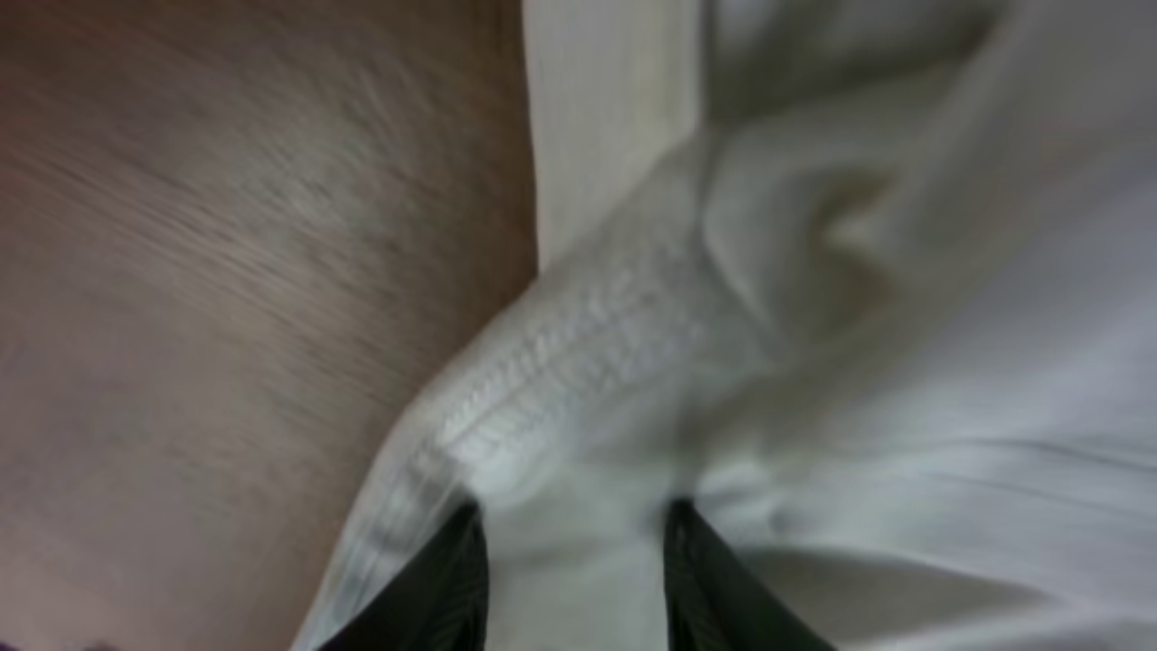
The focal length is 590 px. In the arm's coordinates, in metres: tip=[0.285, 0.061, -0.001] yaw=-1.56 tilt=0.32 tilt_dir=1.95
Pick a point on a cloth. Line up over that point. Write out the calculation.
Cloth: at (828, 344)
Where the gripper would land: (583, 511)
Gap right in the image ≈ 0.030 m
Gap up in the image ≈ 0.039 m
Image right, in the arm's axes = (cos(yaw), sin(yaw)) = (cos(-1.56), sin(-1.56)) = (0.011, -1.000)
Image up, in the arm's axes = (-sin(yaw), cos(yaw)) = (1.000, 0.011)
Move = gap right * image right + gap up * image up = 0.030 * (0.011, -1.000) + 0.039 * (1.000, 0.011) = (0.039, -0.030) m
Goal = tip + move = (0.285, 0.061) + (0.039, -0.030) = (0.324, 0.031) m
Length of the move = sqrt(0.039^2 + (-0.030)^2) = 0.049 m
Already lined up (within 0.02 m)? 0.049 >= 0.02, so no
